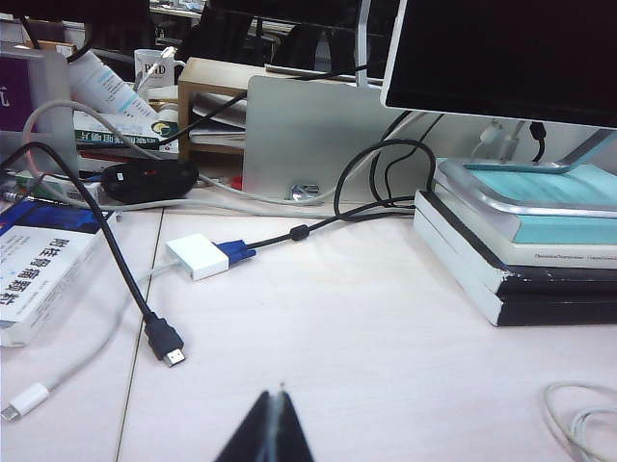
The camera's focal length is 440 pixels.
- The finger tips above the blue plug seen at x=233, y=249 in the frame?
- no
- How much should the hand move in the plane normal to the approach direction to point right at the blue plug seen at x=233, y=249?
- left: 80 millimeters, then down: 155 millimeters
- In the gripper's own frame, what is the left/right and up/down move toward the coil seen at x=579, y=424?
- right: 205 millimeters, then down: 207 millimeters
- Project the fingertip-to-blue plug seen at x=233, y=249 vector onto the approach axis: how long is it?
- 321 millimeters
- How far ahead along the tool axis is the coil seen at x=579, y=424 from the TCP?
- 155 millimeters
